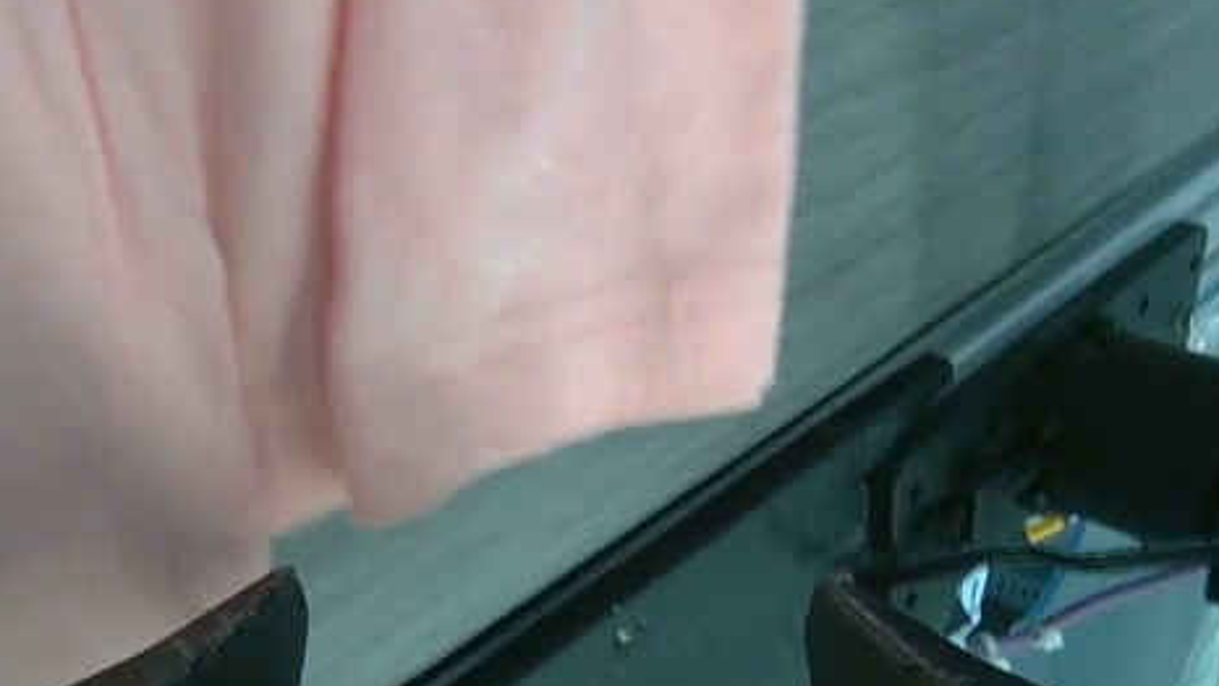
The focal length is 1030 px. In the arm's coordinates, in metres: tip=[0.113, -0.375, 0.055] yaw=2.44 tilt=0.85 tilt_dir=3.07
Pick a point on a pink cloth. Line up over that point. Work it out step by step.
Pink cloth: at (213, 192)
Going straight down, the gripper lands at: (436, 527)
Offset right in the image ~ -0.024 m
Offset up in the image ~ 0.055 m
Image right, in the arm's axes = (cos(yaw), sin(yaw)) = (cos(2.44), sin(2.44)) = (-0.764, 0.645)
Image up, in the arm's axes = (-sin(yaw), cos(yaw)) = (-0.645, -0.764)
Move = offset right * image right + offset up * image up = -0.024 * (-0.764, 0.645) + 0.055 * (-0.645, -0.764) = (-0.017, -0.058) m
New position = tip + move = (0.113, -0.375) + (-0.017, -0.058) = (0.096, -0.433) m
Distance to move = sqrt((-0.017)**2 + (-0.058)**2) = 0.060 m
Lined up already (within 0.02 m)? 0.060 >= 0.02, so no
